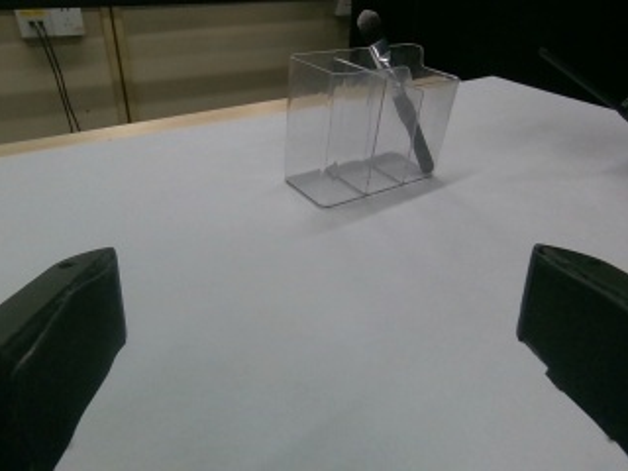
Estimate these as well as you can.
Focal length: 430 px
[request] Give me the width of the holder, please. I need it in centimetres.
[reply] 13.2 cm
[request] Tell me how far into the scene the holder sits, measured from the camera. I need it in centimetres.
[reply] 29.5 cm
